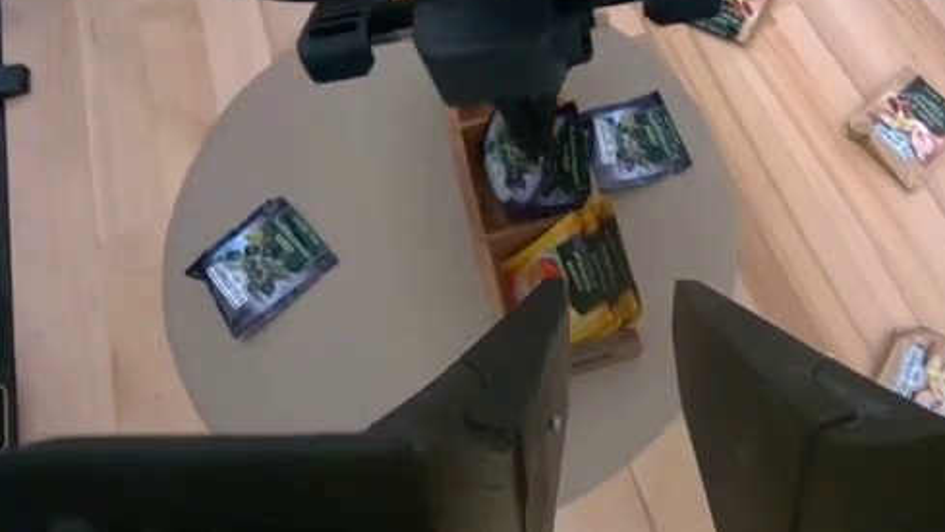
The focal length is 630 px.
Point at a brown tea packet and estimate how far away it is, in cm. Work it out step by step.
Position in the image: (909, 126)
Opposite edges: (876, 97), (943, 158)
Apparent size = √((943 - 876)² + (158 - 97)²) = 91 px
Actual size ≈ 6.1 cm
Depth = focal length · actual size / apparent size = 630 · 6.1 / 91 = 42.2 cm
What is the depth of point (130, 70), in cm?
47.6
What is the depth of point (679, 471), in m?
0.356
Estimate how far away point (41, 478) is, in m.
0.035
